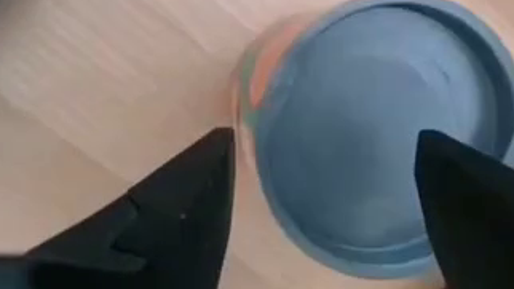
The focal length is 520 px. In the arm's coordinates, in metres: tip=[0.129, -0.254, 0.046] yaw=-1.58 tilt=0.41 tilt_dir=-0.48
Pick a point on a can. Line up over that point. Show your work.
Can: pixel (391, 123)
Going straight down, the gripper lands at: (323, 158)
Offset right in the picture ~ 0.016 m
Offset up in the picture ~ 0.008 m
Picture right, in the arm's axes = (cos(yaw), sin(yaw)) = (cos(-1.58), sin(-1.58)) = (-0.009, -1.000)
Picture up, in the arm's axes = (-sin(yaw), cos(yaw)) = (1.000, -0.009)
Move = offset right * picture right + offset up * picture up = 0.016 * (-0.009, -1.000) + 0.008 * (1.000, -0.009) = (0.008, -0.016) m
Goal = tip + move = (0.129, -0.254) + (0.008, -0.016) = (0.137, -0.270) m
Distance to move = sqrt(0.008**2 + (-0.016)**2) = 0.018 m
Lined up before moving (within 0.02 m)? 0.018 < 0.02, so yes
